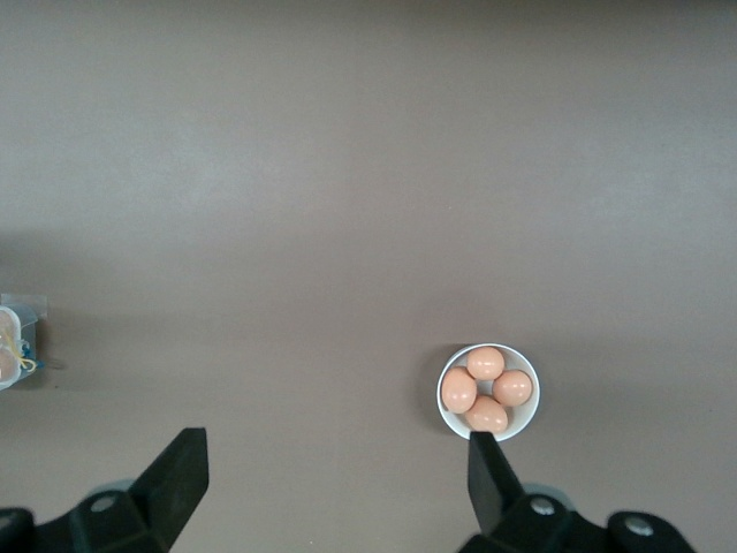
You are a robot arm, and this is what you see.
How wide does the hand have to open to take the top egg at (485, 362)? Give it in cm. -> 4.3 cm
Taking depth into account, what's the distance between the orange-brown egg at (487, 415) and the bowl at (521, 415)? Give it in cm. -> 4.7 cm
